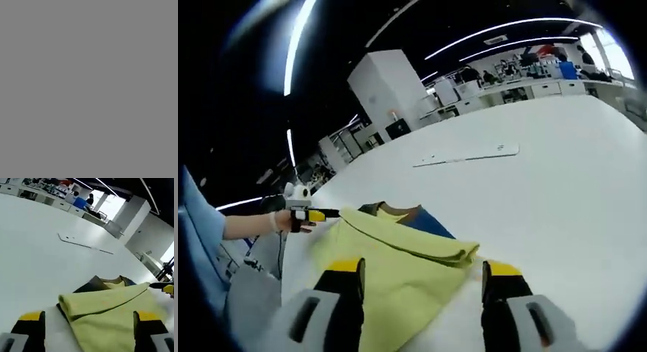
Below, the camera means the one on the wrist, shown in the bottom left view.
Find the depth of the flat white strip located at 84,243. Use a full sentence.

The flat white strip located at 84,243 has a depth from the camera of 40 cm.

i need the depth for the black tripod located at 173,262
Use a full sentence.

In camera coordinates, the black tripod located at 173,262 has a depth of 79 cm.

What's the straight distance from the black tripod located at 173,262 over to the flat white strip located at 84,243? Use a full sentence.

The estimated distance from the flat white strip located at 84,243 to the black tripod located at 173,262 is 95 cm.

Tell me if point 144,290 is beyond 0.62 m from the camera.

nope

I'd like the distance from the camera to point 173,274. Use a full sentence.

Point 173,274 has a depth from the camera of 34 cm.

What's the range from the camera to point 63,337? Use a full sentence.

From the viewpoint of this photo, point 63,337 is 11 cm away.

